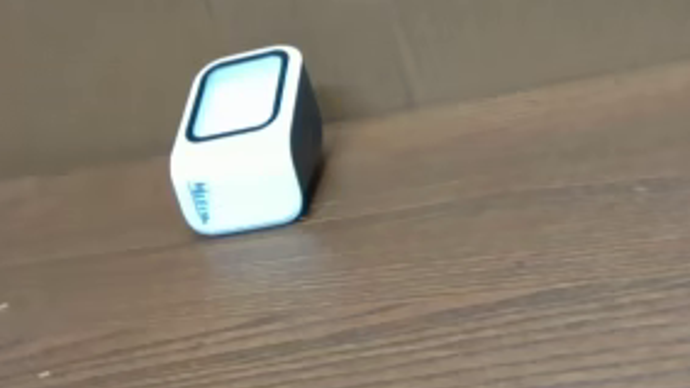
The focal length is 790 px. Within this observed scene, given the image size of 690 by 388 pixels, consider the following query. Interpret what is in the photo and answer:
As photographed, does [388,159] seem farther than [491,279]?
Yes

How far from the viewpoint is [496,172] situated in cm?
52.7

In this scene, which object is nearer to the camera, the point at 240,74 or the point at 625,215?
the point at 625,215

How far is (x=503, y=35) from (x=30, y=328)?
40.7 centimetres

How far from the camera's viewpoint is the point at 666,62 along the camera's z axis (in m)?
0.598

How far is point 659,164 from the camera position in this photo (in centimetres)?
47.5

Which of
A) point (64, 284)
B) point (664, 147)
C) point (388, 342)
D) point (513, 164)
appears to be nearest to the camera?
point (388, 342)

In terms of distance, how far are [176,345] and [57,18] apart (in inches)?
15.52

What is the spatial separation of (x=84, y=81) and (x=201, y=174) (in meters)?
0.274

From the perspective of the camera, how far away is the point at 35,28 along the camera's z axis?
737 millimetres

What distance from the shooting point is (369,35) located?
2.141 feet

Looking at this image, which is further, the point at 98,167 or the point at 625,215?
the point at 98,167

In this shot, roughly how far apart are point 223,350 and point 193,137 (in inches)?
6.86

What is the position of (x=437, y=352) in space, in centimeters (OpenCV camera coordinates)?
(4.6, 7.7, 39.0)

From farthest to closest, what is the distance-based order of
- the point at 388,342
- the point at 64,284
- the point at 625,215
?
1. the point at 64,284
2. the point at 625,215
3. the point at 388,342

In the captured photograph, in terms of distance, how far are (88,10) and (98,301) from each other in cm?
30.0

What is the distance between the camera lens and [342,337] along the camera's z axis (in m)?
0.425

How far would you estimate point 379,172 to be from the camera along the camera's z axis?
0.579 meters

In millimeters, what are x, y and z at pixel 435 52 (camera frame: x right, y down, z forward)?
(75, -117, 646)

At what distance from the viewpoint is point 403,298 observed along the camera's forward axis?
1.432ft

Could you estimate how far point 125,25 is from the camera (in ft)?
2.326

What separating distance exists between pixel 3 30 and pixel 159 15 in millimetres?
168

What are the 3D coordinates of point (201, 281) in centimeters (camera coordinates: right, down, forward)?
(-9.2, 5.6, 51.9)
